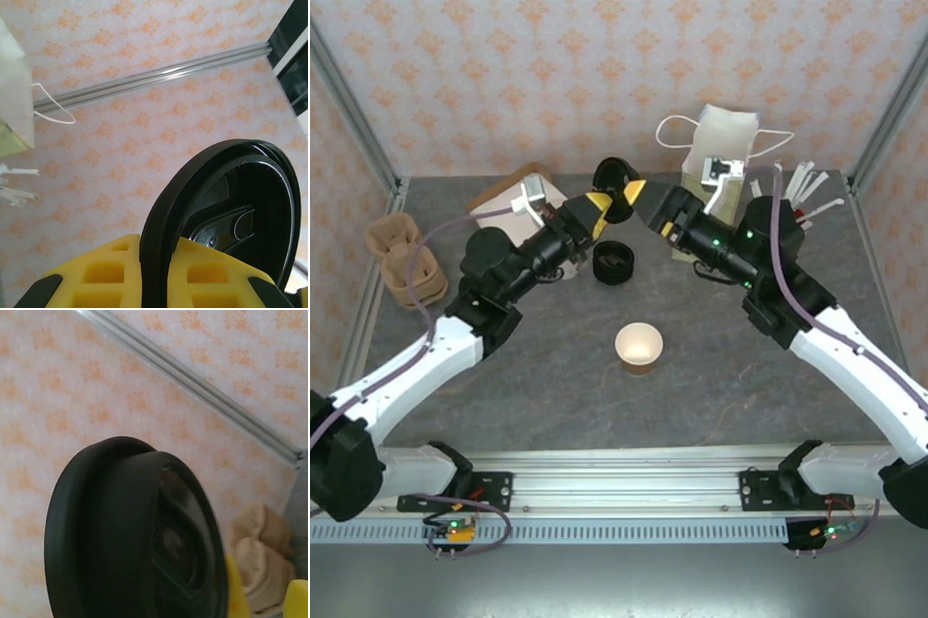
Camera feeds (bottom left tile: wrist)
Input: Is the lid at (135, 583) at a distance of less than 2.5cm from the tips of the gripper fingers? Answer in JSON.
Output: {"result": true}
